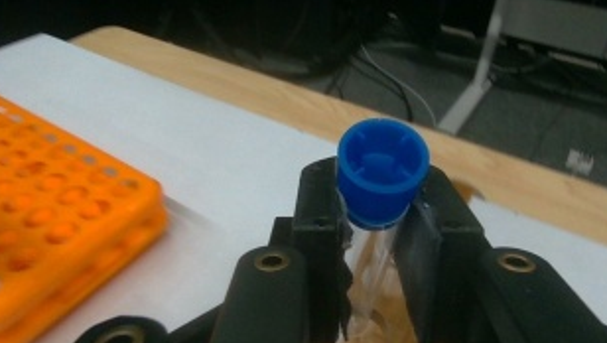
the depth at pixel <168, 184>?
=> 0.356 m.
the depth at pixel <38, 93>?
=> 0.462 m.
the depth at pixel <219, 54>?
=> 1.628 m.
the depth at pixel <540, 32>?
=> 1.430 m.
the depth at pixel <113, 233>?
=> 0.261 m.
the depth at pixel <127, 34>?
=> 0.619 m.
